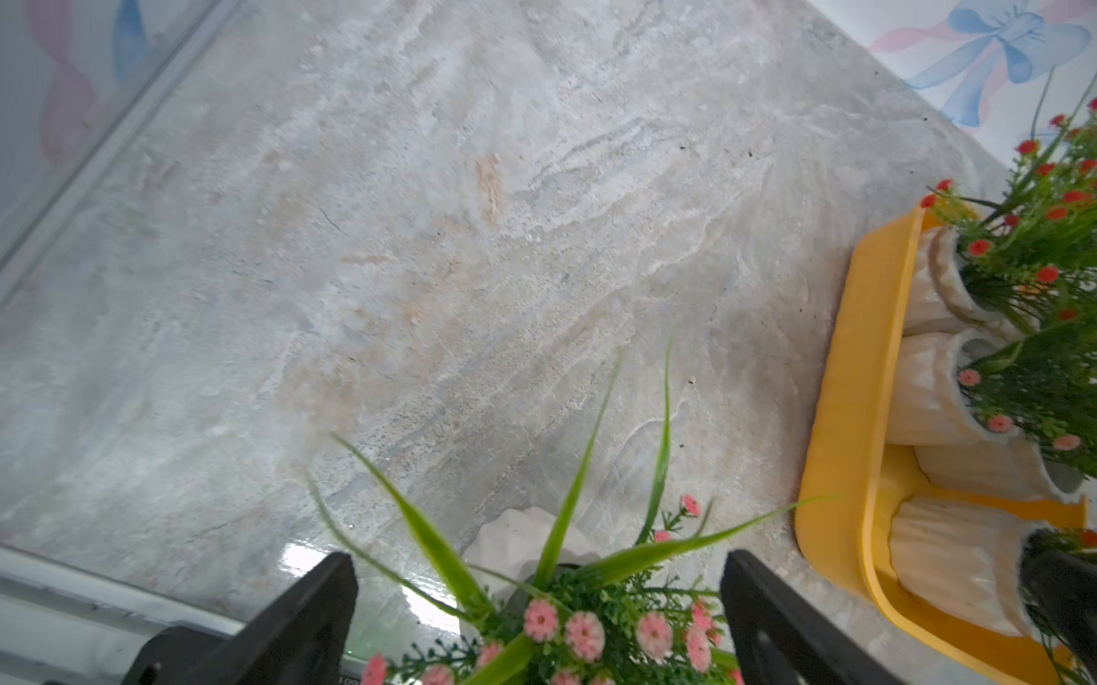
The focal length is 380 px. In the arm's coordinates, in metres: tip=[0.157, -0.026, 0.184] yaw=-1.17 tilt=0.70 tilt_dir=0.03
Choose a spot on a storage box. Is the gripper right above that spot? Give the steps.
Storage box: pixel (843, 386)
Where the gripper would land: (463, 474)
Error right in the picture: about 0.309 m
Error up in the picture: about 0.060 m
Picture right, in the arm's axes = (cos(yaw), sin(yaw)) = (cos(-1.17), sin(-1.17)) = (0.390, -0.921)
Picture up, in the arm's axes = (-sin(yaw), cos(yaw)) = (0.921, 0.390)
Move = error right * picture right + error up * picture up = 0.309 * (0.390, -0.921) + 0.060 * (0.921, 0.390) = (0.176, -0.261) m
Goal = tip + move = (0.157, -0.026) + (0.176, -0.261) = (0.333, -0.287) m
Length of the move = sqrt(0.176^2 + (-0.261)^2) = 0.315 m
Lined up (within 0.02 m)? 0.315 >= 0.02, so no
